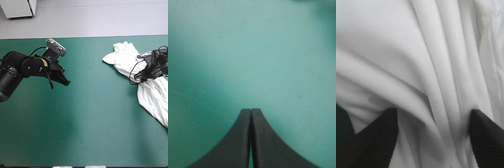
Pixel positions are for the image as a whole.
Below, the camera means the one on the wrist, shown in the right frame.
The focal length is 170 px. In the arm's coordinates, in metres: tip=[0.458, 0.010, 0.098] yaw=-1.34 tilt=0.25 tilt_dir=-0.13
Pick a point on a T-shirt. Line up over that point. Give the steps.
T-shirt: pixel (425, 52)
Spot straight below the gripper: (434, 121)
Error right in the picture ≈ -0.006 m
Error up in the picture ≈ 0.049 m
Picture right, in the arm's axes = (cos(yaw), sin(yaw)) = (cos(-1.34), sin(-1.34)) = (0.229, -0.973)
Picture up, in the arm's axes = (-sin(yaw), cos(yaw)) = (0.973, 0.229)
Move = error right × picture right + error up × picture up = -0.006 × (0.229, -0.973) + 0.049 × (0.973, 0.229) = (0.046, 0.017) m
Goal = tip + move = (0.458, 0.010) + (0.046, 0.017) = (0.504, 0.027) m
Distance to move = √(0.046² + 0.017²) = 0.049 m
Lined up before the move (within 0.02 m)? 0.049 ≥ 0.02, so no
